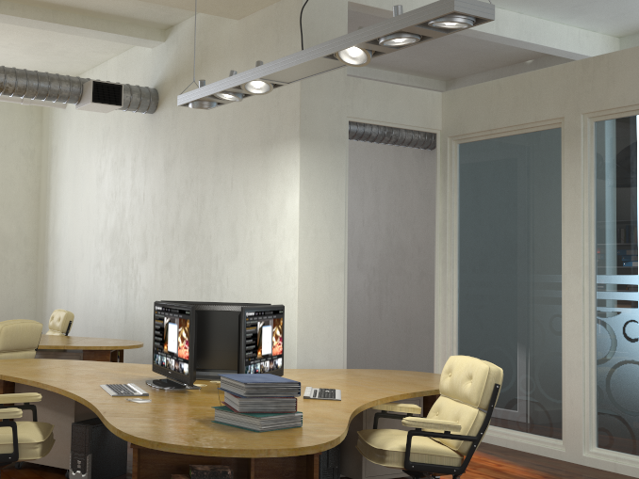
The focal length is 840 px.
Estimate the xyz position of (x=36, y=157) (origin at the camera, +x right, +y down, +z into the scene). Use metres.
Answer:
(-4.58, -1.34, 13.07)

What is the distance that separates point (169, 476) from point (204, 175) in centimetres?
530

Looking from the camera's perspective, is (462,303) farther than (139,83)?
No

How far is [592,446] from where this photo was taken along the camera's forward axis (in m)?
7.50

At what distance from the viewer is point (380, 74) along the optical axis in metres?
12.0

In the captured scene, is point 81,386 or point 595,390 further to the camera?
point 595,390

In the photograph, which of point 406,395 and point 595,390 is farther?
point 595,390

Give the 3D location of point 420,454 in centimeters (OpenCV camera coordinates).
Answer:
(57, 125, 507)

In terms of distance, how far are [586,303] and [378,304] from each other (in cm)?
631

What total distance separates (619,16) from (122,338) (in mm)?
6832

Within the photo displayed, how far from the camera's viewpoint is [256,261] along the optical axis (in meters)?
8.16

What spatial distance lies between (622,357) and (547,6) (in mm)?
4007

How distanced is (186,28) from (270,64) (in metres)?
4.06

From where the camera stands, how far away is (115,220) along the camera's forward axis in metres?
10.7

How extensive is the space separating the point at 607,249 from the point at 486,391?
2807 millimetres

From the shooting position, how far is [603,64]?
7.49 meters

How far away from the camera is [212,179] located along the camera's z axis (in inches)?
349

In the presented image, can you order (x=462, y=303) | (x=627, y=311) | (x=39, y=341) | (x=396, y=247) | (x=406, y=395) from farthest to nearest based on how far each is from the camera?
1. (x=396, y=247)
2. (x=462, y=303)
3. (x=39, y=341)
4. (x=627, y=311)
5. (x=406, y=395)

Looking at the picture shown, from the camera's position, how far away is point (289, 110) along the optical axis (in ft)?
25.7

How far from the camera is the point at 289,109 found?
25.8 ft

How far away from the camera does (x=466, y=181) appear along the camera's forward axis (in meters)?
8.67

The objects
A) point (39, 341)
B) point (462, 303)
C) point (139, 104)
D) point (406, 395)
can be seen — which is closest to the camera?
point (406, 395)

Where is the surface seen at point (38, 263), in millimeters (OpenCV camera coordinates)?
(-4521, 390, 13012)
